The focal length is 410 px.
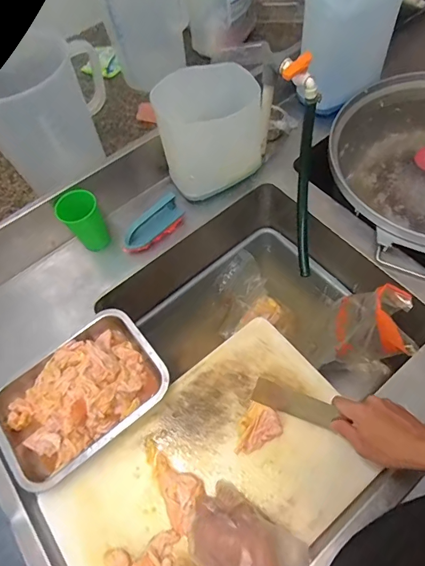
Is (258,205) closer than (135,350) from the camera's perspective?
No

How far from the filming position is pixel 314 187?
32.22 inches

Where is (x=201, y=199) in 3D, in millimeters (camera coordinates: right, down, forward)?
(-21, -173, 832)

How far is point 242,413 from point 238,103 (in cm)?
55.0

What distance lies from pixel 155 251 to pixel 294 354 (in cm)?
34.1

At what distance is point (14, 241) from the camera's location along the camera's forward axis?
79.1cm

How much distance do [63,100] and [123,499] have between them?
652 mm

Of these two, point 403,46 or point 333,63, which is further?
point 403,46

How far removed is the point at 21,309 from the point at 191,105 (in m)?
0.497

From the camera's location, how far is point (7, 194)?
88.7 cm

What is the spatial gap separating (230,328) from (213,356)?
0.768ft

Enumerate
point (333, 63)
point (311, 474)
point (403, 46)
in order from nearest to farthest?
point (311, 474) → point (333, 63) → point (403, 46)

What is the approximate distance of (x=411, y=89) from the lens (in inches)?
35.94

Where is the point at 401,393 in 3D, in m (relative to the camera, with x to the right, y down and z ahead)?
(0.302, 0.176, 0.637)

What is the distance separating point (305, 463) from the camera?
589 millimetres

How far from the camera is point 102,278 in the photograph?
0.791 m

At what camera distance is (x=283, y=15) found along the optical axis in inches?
41.59

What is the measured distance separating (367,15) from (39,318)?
2.790ft

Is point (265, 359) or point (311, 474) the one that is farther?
point (265, 359)

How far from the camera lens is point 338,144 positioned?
930 millimetres

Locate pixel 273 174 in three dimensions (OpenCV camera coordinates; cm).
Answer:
(13.2, -23.5, 86.5)

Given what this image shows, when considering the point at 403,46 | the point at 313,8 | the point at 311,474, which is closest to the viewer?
the point at 311,474

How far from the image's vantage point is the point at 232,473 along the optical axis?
1.935ft
